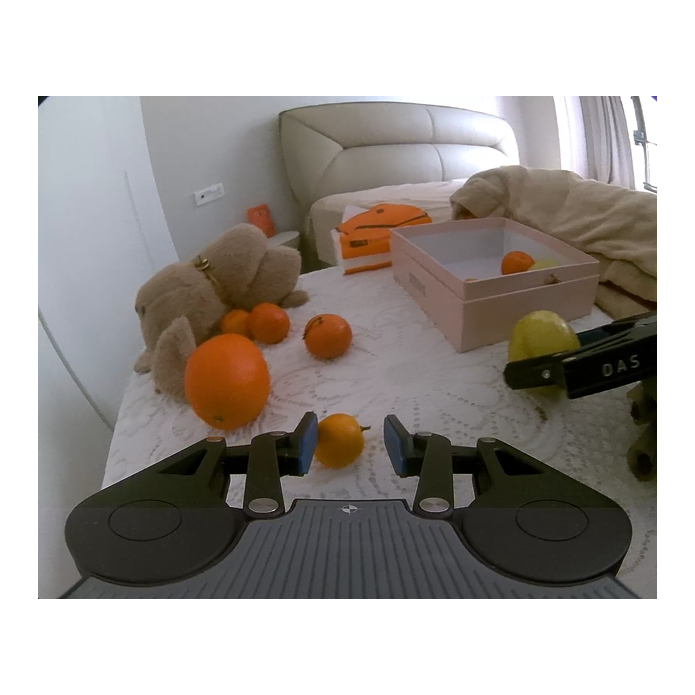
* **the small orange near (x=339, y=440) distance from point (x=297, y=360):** 0.135 m
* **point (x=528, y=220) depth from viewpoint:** 0.341 m
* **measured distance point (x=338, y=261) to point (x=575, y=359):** 0.377 m
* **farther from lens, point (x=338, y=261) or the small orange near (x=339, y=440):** Point (x=338, y=261)
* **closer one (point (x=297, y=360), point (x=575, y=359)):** Point (x=575, y=359)
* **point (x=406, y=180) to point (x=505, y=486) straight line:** 1.724 m
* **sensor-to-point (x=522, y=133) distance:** 1.611 m
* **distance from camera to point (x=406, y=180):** 1.427 m
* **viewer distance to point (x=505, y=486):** 0.061 m
